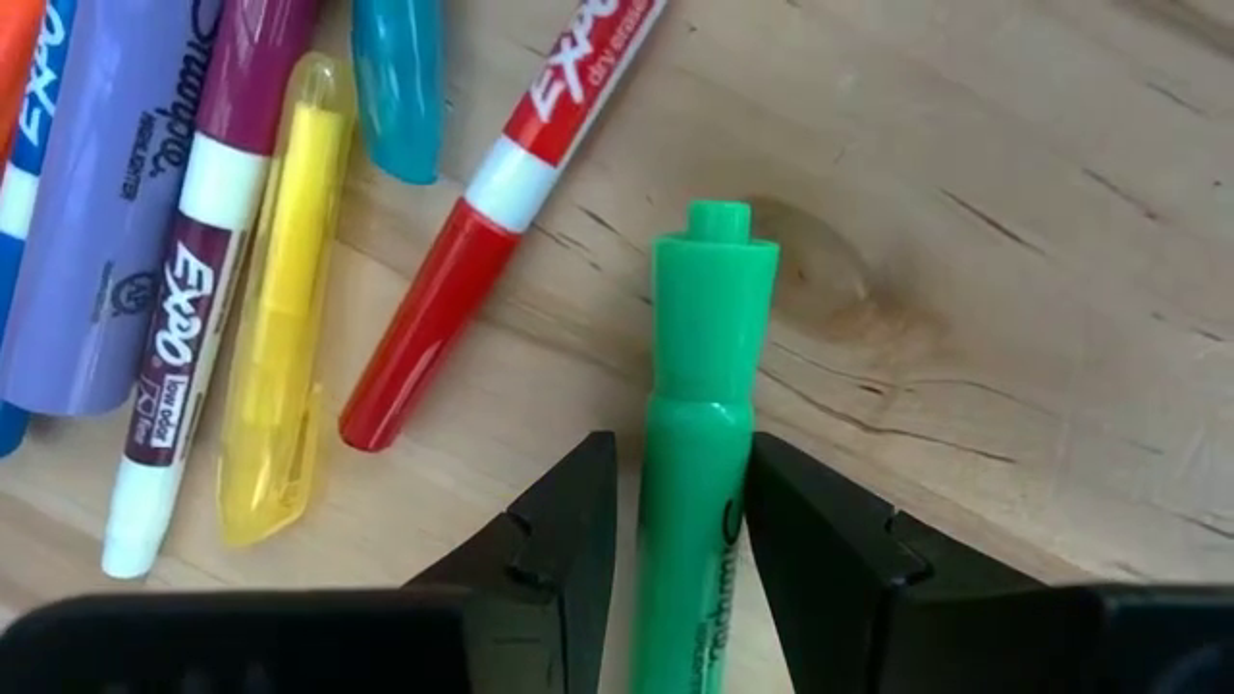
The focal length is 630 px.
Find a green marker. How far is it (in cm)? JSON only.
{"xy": [714, 266], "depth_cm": 8.6}
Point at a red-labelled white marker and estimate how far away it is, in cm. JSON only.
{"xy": [602, 39], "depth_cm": 8.9}
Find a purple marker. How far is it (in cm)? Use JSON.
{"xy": [143, 39], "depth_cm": 9.2}
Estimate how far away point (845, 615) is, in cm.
6.8
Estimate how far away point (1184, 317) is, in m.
0.088
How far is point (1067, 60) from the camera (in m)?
0.081
